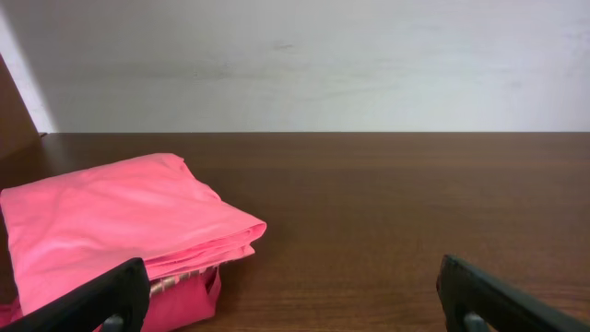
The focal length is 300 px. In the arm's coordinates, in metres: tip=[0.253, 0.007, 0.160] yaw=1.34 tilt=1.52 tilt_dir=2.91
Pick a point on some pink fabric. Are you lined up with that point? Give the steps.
Pink fabric: at (99, 216)
Going straight down, the gripper lands: below the image
Gap right in the image: about -0.178 m
Gap up in the image: about 0.146 m
Image right, in the arm's axes = (cos(yaw), sin(yaw)) = (cos(1.34), sin(1.34)) = (0.229, 0.973)
Image up, in the arm's axes = (-sin(yaw), cos(yaw)) = (-0.973, 0.229)
Move = gap right * image right + gap up * image up = -0.178 * (0.229, 0.973) + 0.146 * (-0.973, 0.229) = (-0.183, -0.140) m
Goal = tip + move = (0.253, 0.007) + (-0.183, -0.140) = (0.070, -0.133) m
Length of the move = sqrt((-0.183)^2 + (-0.140)^2) = 0.230 m
Lined up (within 0.02 m)? 0.230 >= 0.02, so no
